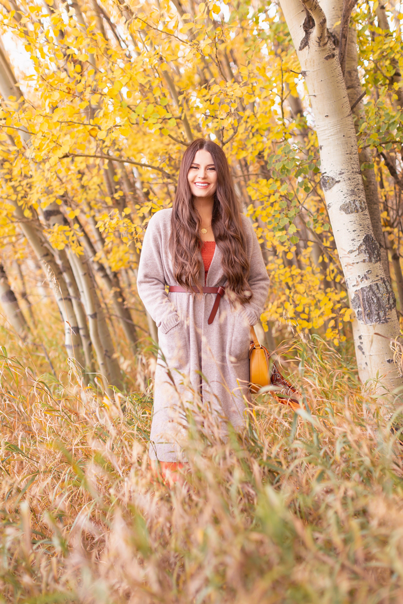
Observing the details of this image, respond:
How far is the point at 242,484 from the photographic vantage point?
1.30 m

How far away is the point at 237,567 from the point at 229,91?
2408 mm

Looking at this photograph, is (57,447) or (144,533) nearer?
(144,533)

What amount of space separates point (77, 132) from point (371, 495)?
2461mm

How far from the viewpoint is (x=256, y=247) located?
228 centimetres

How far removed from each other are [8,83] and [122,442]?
3253 millimetres

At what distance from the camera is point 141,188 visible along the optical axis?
15.6 ft

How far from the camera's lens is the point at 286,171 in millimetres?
2480

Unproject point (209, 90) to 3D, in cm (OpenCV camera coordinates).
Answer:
(5, -137, 254)

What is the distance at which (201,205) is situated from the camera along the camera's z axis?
2.21 meters

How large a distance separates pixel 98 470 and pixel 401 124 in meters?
2.63

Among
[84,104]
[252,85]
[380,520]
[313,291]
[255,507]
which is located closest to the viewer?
[380,520]

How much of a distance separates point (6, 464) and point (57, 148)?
1898 millimetres

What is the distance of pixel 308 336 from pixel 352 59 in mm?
2174

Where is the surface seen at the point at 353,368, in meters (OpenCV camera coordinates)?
(1.20, 0.52, 3.09)

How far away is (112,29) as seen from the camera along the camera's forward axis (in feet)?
10.1

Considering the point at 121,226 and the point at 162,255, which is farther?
the point at 121,226

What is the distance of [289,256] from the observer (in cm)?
300

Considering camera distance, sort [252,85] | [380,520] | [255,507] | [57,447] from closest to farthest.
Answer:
[380,520]
[255,507]
[57,447]
[252,85]

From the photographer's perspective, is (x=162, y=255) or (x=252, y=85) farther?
(x=252, y=85)

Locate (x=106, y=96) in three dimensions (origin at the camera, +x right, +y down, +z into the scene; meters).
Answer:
(-0.59, -1.28, 2.43)

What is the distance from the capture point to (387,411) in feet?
6.05

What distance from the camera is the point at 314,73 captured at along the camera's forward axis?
2055mm
